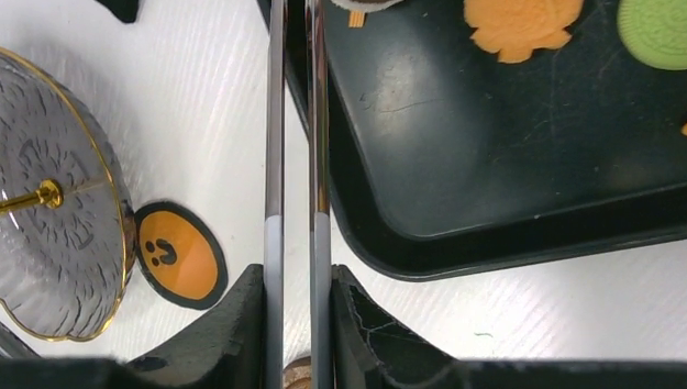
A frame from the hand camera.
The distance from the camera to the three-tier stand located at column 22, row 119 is 0.37 meters.
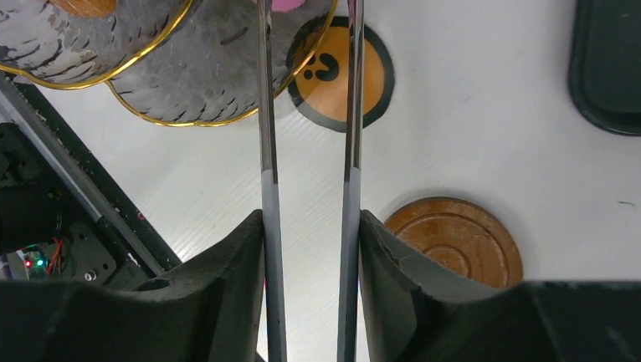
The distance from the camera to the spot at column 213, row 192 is 0.32 meters.
